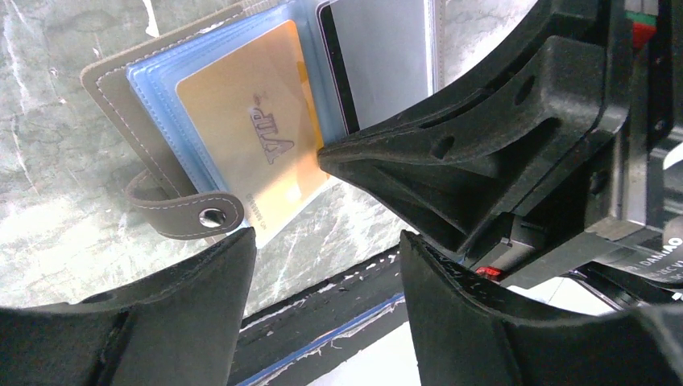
The horizontal direction the gold credit card at (250,152) must move in the image to reach the grey card holder at (109,89) is left.
Along the image's vertical axis, the grey card holder at (109,89) is displaced from the gold credit card at (250,152) in this direction: up.
